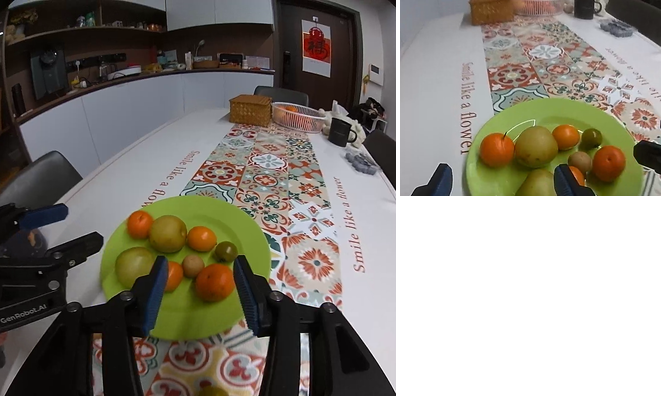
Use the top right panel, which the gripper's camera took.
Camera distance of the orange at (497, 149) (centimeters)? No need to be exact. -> From the lens, the orange at (497, 149) is about 22 cm away.
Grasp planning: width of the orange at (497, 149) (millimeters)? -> For the orange at (497, 149), the width is 40 mm.
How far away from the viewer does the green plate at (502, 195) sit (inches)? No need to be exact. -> Relative to the camera, the green plate at (502, 195) sits at a depth of 8 in.
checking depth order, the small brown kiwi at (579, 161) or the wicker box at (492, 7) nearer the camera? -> In the comparison between the small brown kiwi at (579, 161) and the wicker box at (492, 7), the closer to the camera is the small brown kiwi.
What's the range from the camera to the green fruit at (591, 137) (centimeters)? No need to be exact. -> In camera coordinates, the green fruit at (591, 137) has a depth of 24 cm.
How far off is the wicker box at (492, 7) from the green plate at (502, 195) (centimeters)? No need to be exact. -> The Euclidean distance from the green plate at (502, 195) to the wicker box at (492, 7) measures 67 cm.
